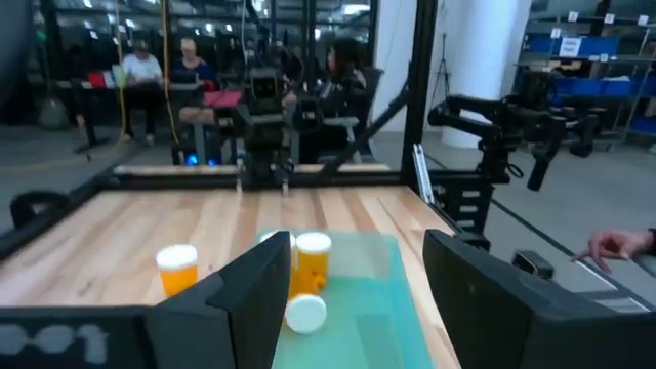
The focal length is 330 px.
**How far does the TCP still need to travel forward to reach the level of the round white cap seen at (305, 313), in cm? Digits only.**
20.2

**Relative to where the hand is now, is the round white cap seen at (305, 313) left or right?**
left

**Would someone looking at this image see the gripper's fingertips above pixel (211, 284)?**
yes

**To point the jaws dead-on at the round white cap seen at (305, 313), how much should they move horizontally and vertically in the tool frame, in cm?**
left by 3.8, down by 20.1

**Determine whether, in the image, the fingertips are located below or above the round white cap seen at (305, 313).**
above

